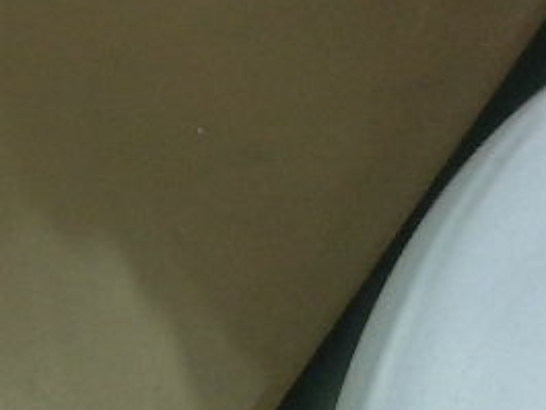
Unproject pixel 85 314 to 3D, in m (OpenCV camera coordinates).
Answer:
(-0.042, 0.024, 0.211)

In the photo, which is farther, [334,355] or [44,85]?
[334,355]

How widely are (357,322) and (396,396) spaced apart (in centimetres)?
6.2

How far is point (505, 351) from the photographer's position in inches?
7.70

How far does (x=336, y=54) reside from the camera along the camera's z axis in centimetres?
21.2

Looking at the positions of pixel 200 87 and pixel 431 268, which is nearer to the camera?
pixel 431 268

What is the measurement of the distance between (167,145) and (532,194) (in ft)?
0.25

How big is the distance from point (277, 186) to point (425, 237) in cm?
5.9

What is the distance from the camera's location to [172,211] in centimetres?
21.0

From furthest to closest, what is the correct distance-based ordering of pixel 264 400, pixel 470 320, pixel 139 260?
pixel 264 400 > pixel 139 260 > pixel 470 320

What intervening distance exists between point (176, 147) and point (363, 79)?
0.04m

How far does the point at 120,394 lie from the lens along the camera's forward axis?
0.718ft

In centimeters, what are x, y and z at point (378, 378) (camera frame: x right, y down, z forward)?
(1.7, 2.9, 15.9)

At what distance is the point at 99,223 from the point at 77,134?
20mm

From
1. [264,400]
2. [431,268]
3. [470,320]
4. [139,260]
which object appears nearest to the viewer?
[431,268]

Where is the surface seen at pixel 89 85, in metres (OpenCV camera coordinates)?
(-0.038, -0.024, 0.197)

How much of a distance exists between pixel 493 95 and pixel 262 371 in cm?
8.5

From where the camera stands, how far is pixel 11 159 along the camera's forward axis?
19.6 centimetres

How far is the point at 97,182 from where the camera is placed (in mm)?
203

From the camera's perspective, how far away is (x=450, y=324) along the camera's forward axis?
0.600 feet

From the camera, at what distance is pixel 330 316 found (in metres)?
0.23

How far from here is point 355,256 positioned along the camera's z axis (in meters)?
0.23

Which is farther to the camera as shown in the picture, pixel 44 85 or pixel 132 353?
pixel 132 353
